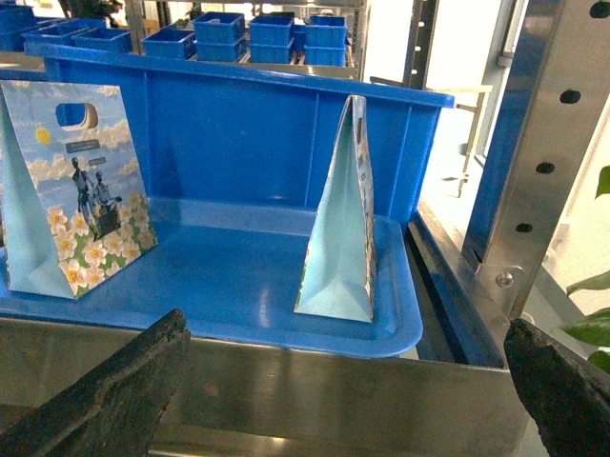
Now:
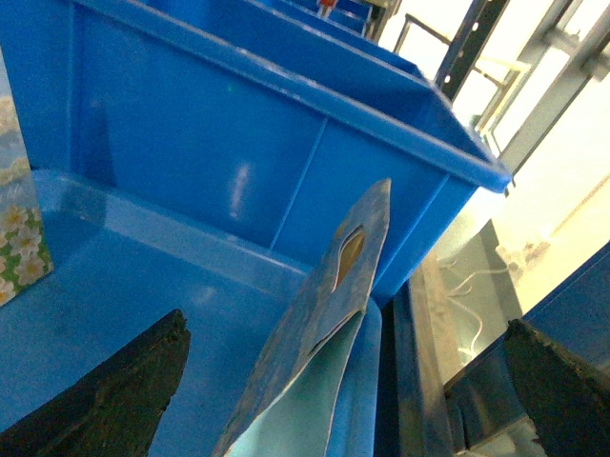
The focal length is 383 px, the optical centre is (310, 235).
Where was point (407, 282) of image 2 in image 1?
[415, 210]
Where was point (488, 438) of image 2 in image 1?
[490, 244]
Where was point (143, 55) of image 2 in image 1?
[192, 91]
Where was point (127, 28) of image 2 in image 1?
[180, 77]
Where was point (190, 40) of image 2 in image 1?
[220, 70]
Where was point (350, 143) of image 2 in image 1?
[338, 106]
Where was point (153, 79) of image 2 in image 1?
[200, 105]
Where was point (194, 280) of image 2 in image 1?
[255, 238]
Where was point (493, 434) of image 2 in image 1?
[491, 238]
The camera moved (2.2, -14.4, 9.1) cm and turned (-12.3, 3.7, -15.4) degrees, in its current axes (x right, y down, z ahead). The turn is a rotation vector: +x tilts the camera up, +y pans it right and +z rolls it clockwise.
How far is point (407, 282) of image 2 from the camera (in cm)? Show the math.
In image 1: (415, 210)
Lens distortion: small
Without the rotation = (415, 210) rotated by (12.3, -3.7, 15.4) degrees = (406, 154)
Disparity in y = 154 - 282 = -128 px
Pixels from centre = 154 - 235 = -81 px
Depth = (focal length * move down - pixels from centre * move ahead) / disparity = (383 * (-14.4) - (-81) * 9.1) / (-128) = (-5515.2 - (-737.1)) / (-128) = -4778.1 / (-128) = 37.3 cm
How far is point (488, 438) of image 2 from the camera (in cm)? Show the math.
In image 1: (490, 244)
Lens distortion: small
Without the rotation = (490, 244) rotated by (12.3, -3.7, 15.4) degrees = (464, 206)
Disparity in y = 206 - 438 = -232 px
Pixels from centre = 206 - 235 = -29 px
Depth = (focal length * move down - pixels from centre * move ahead) / disparity = (383 * (-14.4) - (-29) * 9.1) / (-232) = (-5515.2 - (-263.9)) / (-232) = -5251.3 / (-232) = 22.6 cm
